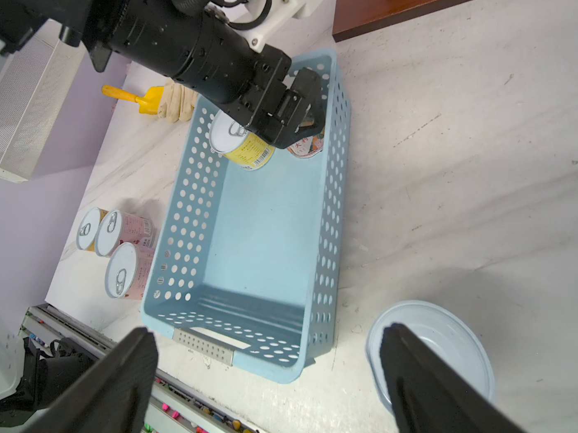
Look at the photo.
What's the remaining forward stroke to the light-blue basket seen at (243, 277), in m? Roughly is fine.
0.21 m
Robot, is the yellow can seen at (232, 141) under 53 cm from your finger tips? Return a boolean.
true
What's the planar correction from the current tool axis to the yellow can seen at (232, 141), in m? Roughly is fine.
left by 0.05 m / down by 0.03 m
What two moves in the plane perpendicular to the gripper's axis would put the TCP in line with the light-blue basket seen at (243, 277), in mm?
left by 30 mm / down by 173 mm
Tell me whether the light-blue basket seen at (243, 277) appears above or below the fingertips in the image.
above
